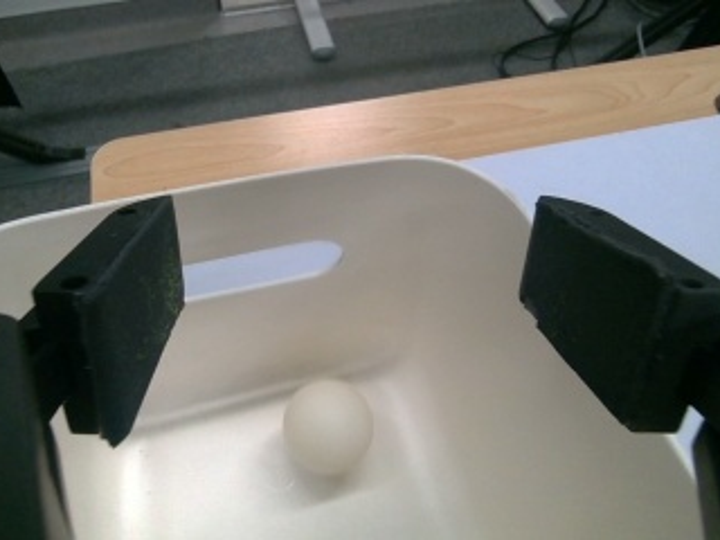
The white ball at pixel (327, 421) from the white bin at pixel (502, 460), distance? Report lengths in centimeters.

7.9

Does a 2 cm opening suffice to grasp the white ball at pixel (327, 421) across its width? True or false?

False.

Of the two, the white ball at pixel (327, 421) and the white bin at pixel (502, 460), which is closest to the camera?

white bin

